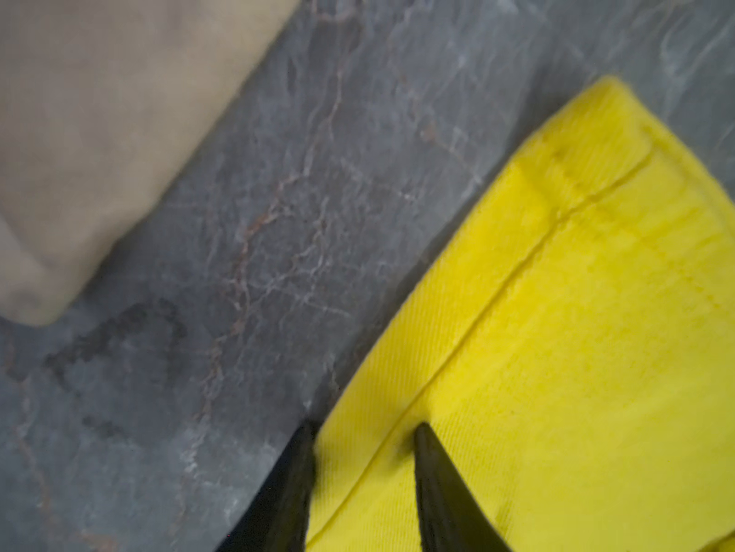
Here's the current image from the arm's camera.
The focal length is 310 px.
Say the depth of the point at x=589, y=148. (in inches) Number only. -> 2.7
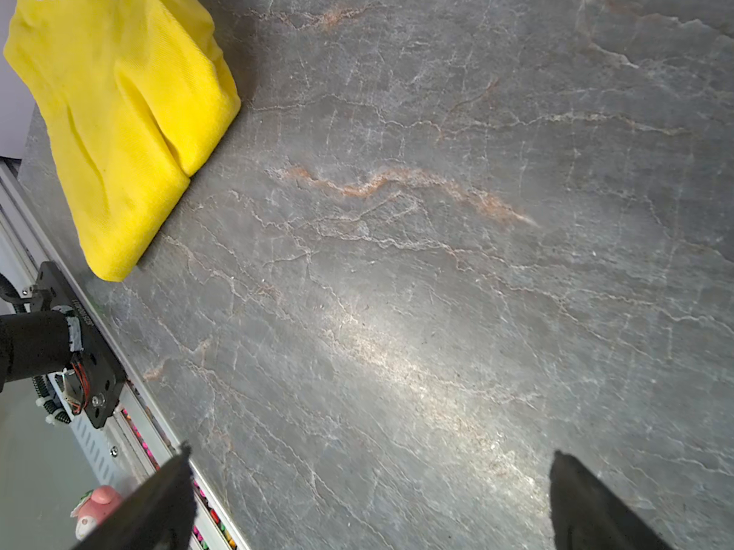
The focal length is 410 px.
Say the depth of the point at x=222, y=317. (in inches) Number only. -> 12.8
